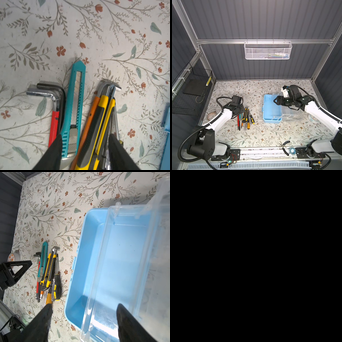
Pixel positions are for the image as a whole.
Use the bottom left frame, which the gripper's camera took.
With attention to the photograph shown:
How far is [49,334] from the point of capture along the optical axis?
365mm

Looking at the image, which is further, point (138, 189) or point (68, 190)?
point (68, 190)

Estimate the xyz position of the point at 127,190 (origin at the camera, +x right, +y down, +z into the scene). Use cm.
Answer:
(11.8, -17.4, 26.1)

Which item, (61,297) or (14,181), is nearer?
(61,297)

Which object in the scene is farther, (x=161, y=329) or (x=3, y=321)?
(x=3, y=321)

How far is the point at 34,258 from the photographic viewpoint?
17.87 inches

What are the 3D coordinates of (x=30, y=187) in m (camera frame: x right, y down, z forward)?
(-0.310, -0.371, 0.531)

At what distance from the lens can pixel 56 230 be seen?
15.43 inches

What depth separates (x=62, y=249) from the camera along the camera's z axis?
36.8 centimetres

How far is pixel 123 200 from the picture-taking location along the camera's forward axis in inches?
10.43

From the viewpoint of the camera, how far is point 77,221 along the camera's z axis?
0.340 meters

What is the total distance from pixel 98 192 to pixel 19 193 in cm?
60.5

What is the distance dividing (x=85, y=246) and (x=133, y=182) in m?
0.210

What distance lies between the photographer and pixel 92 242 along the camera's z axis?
0.262m

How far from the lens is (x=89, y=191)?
32.4cm

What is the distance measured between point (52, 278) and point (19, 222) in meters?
0.418

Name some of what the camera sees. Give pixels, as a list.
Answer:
- clear tray (122,260)

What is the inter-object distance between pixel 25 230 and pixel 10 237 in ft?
0.594
